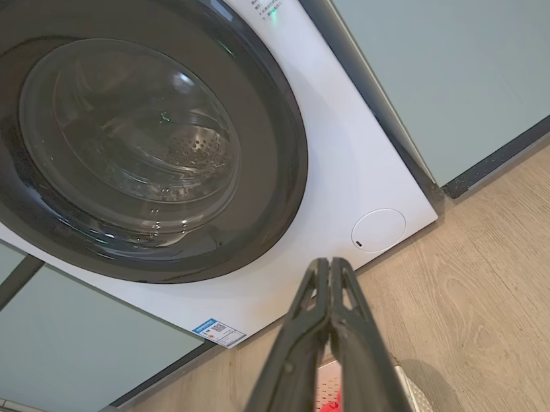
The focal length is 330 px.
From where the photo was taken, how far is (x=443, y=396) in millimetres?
443

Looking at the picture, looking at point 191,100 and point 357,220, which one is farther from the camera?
point 357,220

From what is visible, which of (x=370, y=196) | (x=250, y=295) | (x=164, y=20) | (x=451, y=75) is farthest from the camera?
(x=250, y=295)

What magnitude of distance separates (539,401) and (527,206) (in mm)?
326

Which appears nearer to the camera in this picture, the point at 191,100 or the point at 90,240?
the point at 191,100

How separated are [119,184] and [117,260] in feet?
0.451

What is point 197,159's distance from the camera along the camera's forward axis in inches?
21.61

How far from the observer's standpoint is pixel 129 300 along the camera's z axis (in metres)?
0.709

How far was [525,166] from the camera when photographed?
1.895ft

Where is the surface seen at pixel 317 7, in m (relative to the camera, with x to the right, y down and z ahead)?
(0.055, -0.261, 0.424)

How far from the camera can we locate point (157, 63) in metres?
0.450

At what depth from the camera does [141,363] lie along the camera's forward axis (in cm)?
86.8

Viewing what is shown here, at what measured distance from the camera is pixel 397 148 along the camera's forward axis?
0.534 meters

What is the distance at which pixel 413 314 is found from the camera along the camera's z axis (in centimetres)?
56.0

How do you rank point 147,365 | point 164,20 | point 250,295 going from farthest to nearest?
point 147,365 > point 250,295 > point 164,20

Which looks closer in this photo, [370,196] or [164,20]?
[164,20]

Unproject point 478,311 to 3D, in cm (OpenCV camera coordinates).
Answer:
(32.8, 17.3, 47.8)

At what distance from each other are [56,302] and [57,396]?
0.421m

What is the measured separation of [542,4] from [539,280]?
41.7 centimetres

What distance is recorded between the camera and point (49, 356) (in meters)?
0.825

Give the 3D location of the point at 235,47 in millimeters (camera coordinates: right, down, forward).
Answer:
(-47, -191, 403)

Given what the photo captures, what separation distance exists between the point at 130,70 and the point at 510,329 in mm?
651

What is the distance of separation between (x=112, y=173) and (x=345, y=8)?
1.422ft
